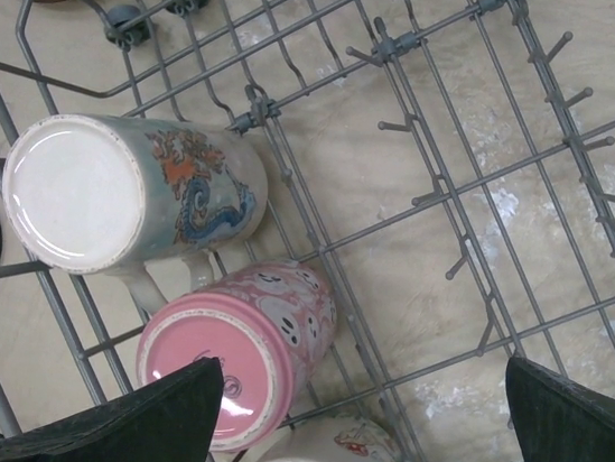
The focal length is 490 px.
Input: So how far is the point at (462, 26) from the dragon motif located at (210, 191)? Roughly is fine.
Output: about 9 inches
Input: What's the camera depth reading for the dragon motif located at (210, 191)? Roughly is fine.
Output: about 11 inches
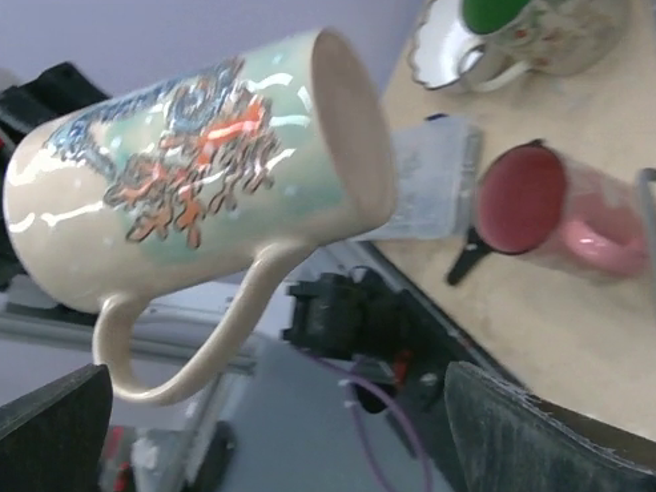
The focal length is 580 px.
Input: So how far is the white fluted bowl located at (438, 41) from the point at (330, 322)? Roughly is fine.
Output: about 14 inches
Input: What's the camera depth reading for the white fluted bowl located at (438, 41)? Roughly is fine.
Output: about 28 inches
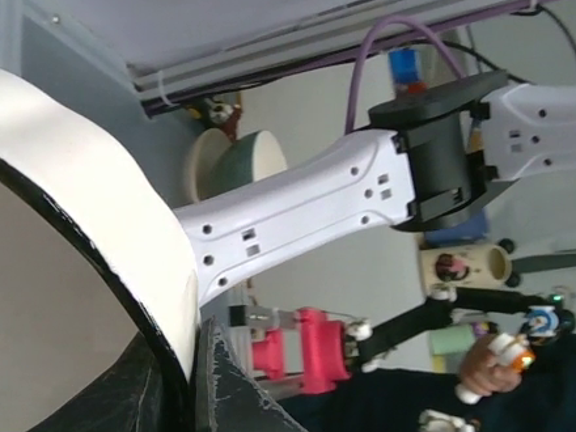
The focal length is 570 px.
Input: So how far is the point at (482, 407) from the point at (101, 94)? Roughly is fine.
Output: about 35 inches
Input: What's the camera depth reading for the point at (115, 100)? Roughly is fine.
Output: about 24 inches
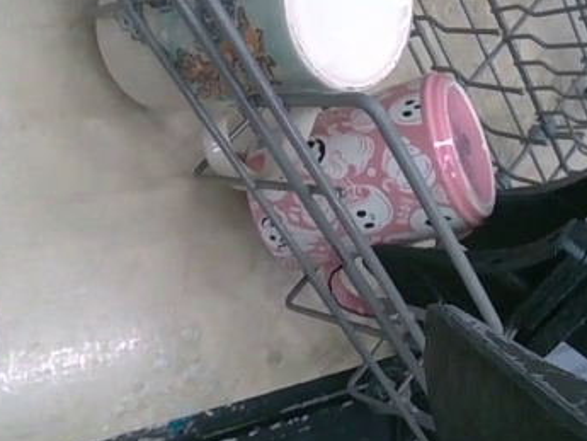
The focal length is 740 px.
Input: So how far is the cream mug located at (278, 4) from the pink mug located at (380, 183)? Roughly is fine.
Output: about 5 inches
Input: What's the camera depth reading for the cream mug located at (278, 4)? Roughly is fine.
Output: about 11 inches
